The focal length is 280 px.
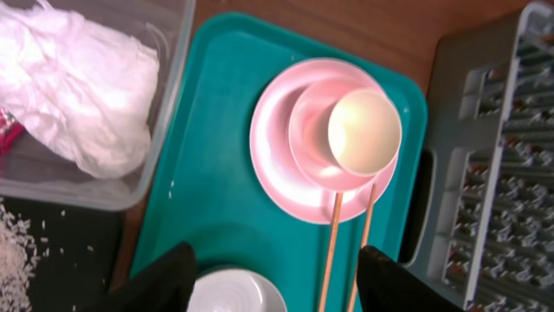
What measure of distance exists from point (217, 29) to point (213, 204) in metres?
0.186

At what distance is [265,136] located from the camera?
1.007 feet

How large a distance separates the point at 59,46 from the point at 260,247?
266 millimetres

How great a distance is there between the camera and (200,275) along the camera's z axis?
0.281 m

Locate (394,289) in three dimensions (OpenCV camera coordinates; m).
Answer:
(0.028, 0.032, 0.068)

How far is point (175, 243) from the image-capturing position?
0.293m

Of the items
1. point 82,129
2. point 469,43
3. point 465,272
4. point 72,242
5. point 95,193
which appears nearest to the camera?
point 95,193

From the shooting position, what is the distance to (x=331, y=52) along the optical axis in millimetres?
328

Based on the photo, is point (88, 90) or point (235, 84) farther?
point (235, 84)

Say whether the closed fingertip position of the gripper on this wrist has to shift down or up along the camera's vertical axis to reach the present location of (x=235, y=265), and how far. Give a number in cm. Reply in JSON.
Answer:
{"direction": "down", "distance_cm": 8.5}

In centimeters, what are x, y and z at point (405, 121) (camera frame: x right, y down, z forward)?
(17.0, -4.7, 37.3)

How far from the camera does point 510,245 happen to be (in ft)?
1.354

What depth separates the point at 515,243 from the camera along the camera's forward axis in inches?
16.29

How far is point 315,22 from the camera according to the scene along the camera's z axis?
338mm

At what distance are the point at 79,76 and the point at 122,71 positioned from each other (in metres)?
0.033

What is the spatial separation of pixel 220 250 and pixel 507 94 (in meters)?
0.349

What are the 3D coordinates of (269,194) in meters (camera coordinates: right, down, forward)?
(-0.009, 0.040, 0.300)

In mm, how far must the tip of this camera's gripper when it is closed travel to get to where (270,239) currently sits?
236

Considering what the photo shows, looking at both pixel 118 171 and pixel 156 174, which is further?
pixel 156 174

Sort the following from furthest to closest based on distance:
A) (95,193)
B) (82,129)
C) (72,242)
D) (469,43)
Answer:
(469,43), (72,242), (82,129), (95,193)

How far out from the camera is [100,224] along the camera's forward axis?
0.886 ft

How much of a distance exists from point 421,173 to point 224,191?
0.252 meters

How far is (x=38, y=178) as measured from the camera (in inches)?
9.95

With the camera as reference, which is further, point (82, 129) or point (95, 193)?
point (82, 129)

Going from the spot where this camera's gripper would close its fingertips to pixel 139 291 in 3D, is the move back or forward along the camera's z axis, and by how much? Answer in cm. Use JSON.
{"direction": "back", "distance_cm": 3.4}

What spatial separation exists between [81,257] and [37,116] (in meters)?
0.135

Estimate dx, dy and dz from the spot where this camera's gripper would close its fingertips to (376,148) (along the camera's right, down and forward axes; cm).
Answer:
(9.0, -4.1, 15.9)
